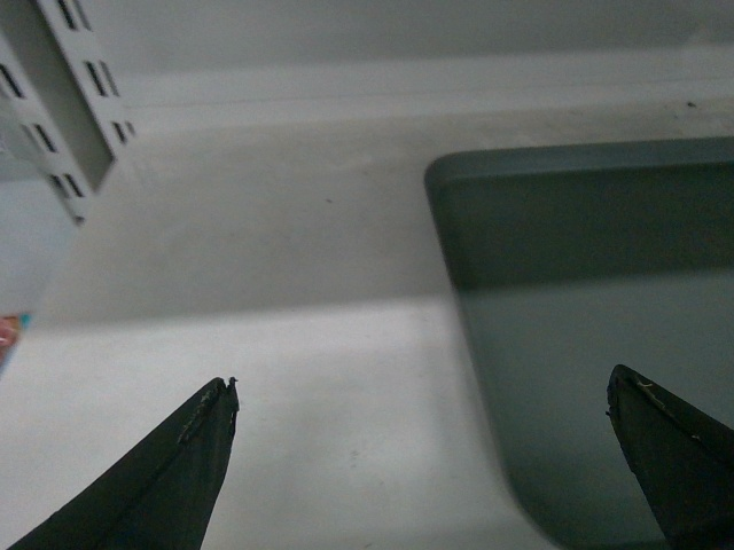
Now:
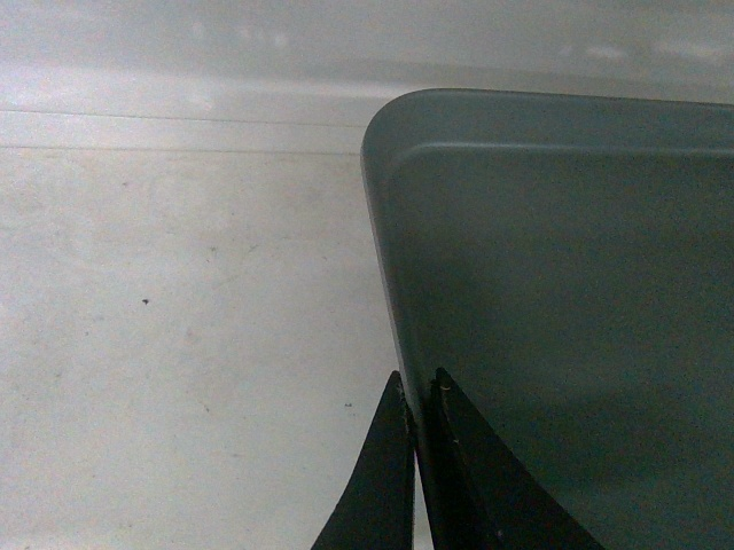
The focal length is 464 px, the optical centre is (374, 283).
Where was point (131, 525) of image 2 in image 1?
[346, 302]
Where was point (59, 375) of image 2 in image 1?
[287, 237]
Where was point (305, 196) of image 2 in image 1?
[421, 141]
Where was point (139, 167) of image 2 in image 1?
[306, 132]
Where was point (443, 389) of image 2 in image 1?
on the gripper
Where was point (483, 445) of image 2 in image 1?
on the gripper
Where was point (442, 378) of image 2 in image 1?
on the gripper
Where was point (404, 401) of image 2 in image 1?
on the gripper
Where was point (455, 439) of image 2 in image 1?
on the gripper
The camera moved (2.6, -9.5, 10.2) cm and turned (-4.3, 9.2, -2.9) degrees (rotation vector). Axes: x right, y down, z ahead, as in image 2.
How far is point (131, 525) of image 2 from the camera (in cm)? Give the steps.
Same point in image 1: (346, 302)
Lens distortion: small
Without the rotation = (346, 302) rotated by (4.3, -9.2, 2.9) degrees = (270, 264)
Parallax in y = 264 - 525 = -261 px
Pixels from centre = 264 - 283 = -19 px
Depth = (focal length * move down - pixels from centre * move ahead) / parallax = (464 * (-9.5) - (-19) * 10.2) / (-261) = (-4408 - (-193.8)) / (-261) = -4214.2 / (-261) = 16.1 cm
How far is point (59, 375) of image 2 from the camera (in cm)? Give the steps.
Same point in image 1: (287, 237)
Lens distortion: small
Without the rotation = (287, 237) rotated by (4.3, -9.2, 2.9) degrees = (209, 192)
Parallax in y = 192 - 375 = -183 px
Pixels from centre = 192 - 283 = -91 px
Depth = (focal length * move down - pixels from centre * move ahead) / parallax = (464 * (-9.5) - (-91) * 10.2) / (-183) = (-4408 - (-928.2)) / (-183) = -3479.8 / (-183) = 19.0 cm
